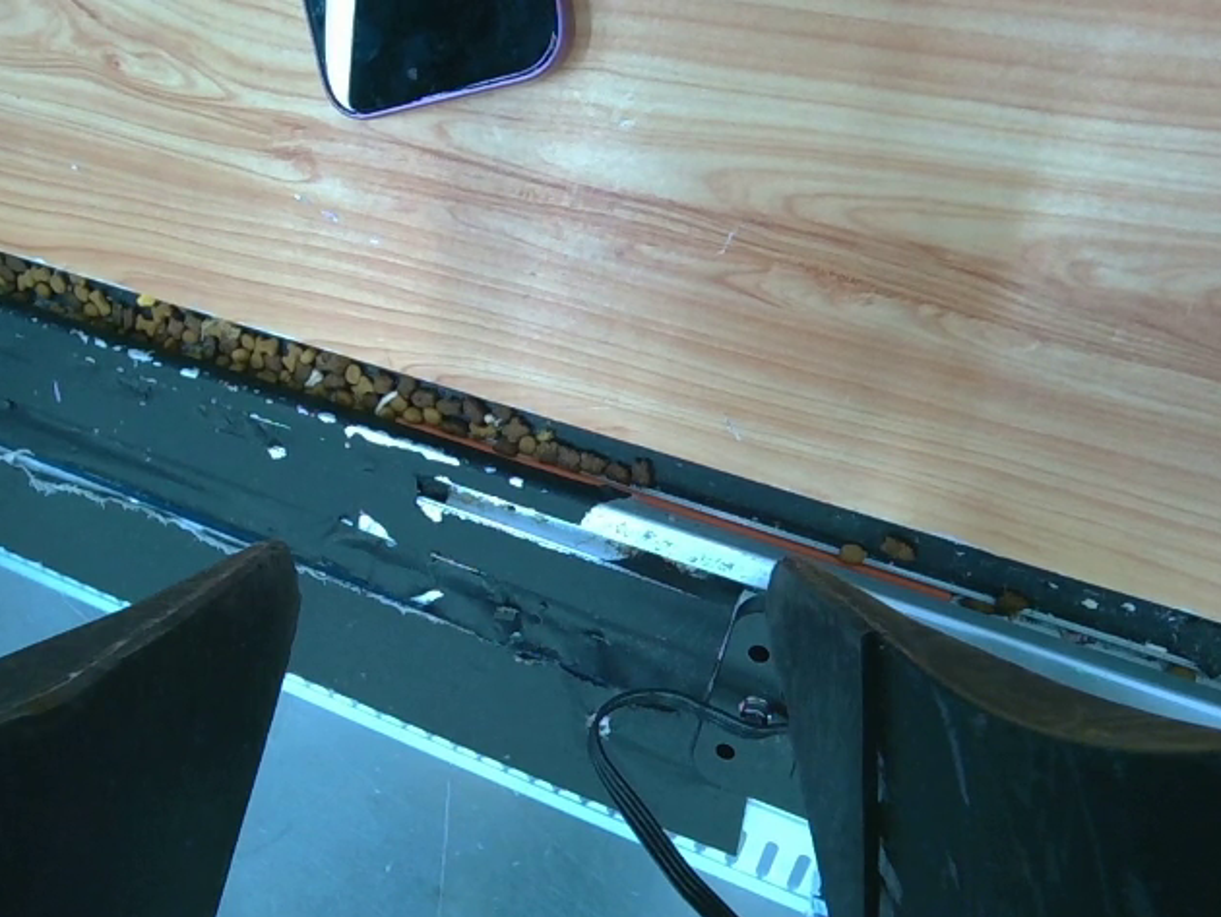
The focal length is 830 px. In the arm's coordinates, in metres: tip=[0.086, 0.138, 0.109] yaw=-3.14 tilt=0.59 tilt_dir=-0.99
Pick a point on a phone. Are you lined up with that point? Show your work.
Phone: at (413, 53)
Going straight down, the gripper lands at: (662, 397)
Error right in the picture ≈ -0.065 m
Error up in the picture ≈ 0.089 m
Picture right, in the arm's axes = (cos(yaw), sin(yaw)) = (cos(-3.14), sin(-3.14)) = (-1.000, -0.002)
Picture up, in the arm's axes = (-sin(yaw), cos(yaw)) = (0.002, -1.000)
Move = error right × picture right + error up × picture up = -0.065 × (-1.000, -0.002) + 0.089 × (0.002, -1.000) = (0.065, -0.089) m
Goal = tip + move = (0.086, 0.138) + (0.065, -0.089) = (0.151, 0.049) m
Distance to move = √(0.065² + (-0.089)²) = 0.110 m
Lined up (within 0.02 m)? 0.110 ≥ 0.02, so no
